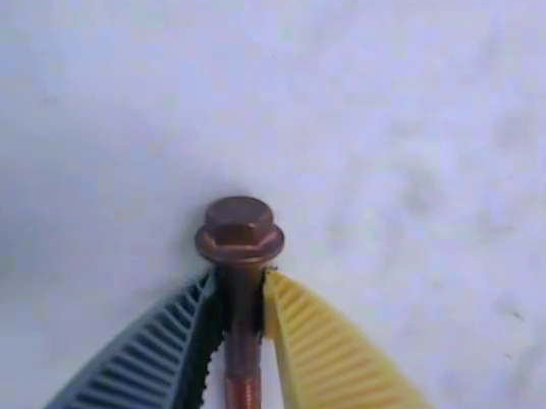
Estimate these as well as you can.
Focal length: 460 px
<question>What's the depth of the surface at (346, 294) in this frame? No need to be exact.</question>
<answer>approximately 5 inches</answer>
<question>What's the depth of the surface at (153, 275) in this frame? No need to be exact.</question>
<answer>approximately 5 inches</answer>
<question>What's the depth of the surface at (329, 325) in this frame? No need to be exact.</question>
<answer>approximately 4 inches</answer>
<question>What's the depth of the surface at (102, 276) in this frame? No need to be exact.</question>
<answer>approximately 5 inches</answer>
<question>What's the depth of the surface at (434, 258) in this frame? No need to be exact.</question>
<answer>approximately 4 inches</answer>
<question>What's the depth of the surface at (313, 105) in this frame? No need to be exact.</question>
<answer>approximately 4 inches</answer>
